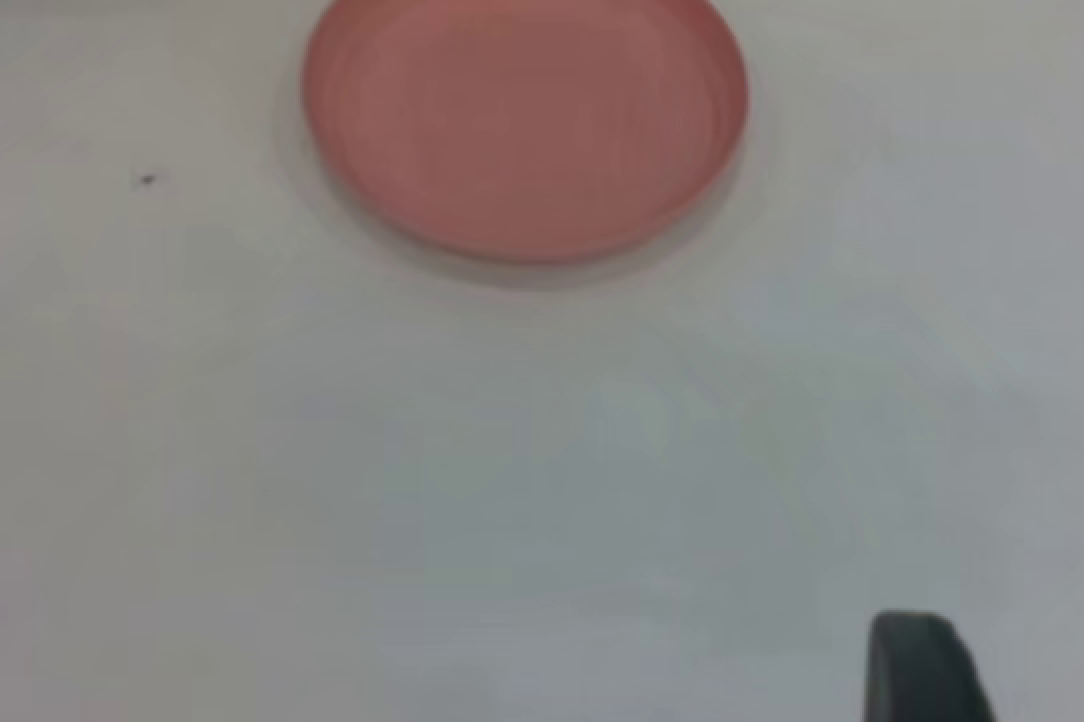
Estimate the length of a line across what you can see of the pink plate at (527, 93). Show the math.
True size ~ 20.5 cm
Opposite edges: (305, 96), (747, 96)
Size in pixels = 747 - 305 = 442 px
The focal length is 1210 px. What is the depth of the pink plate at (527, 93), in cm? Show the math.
Distance = focal length * true size / size in pixels = 1210 * 20.5 / 442 = 56.1 cm
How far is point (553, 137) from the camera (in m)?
0.567
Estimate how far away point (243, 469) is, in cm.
47.0
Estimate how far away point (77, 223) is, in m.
0.525
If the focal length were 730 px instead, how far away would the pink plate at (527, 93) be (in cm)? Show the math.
Distance = focal length * true size / size in pixels = 730 * 20.5 / 442 = 33.9 cm
